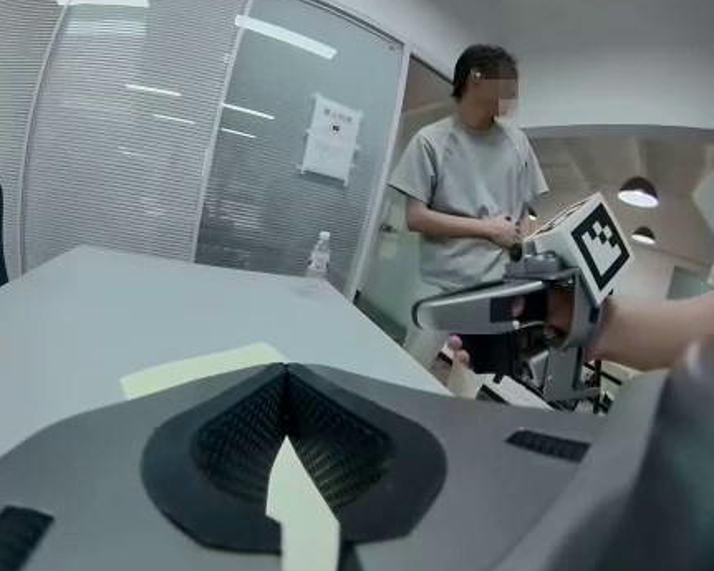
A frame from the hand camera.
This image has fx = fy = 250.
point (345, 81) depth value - 49.2 inches
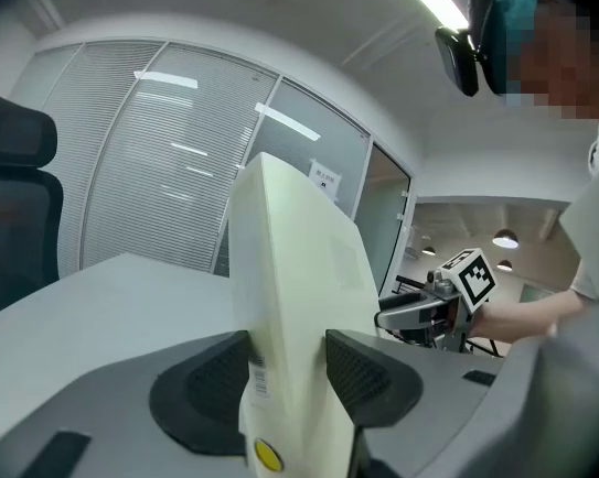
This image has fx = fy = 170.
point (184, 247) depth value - 40.2 inches
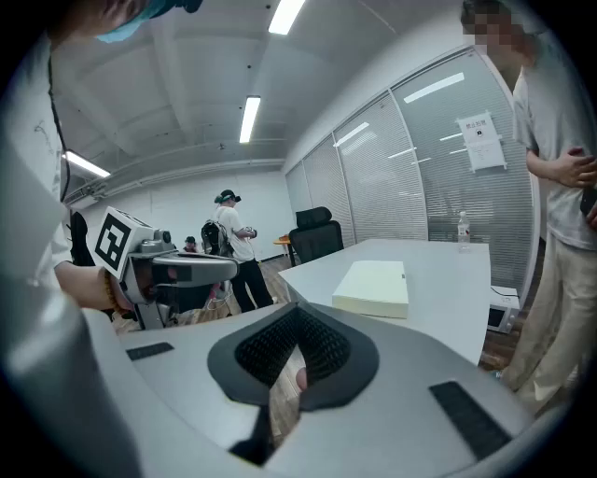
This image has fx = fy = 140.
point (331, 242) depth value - 49.5 inches
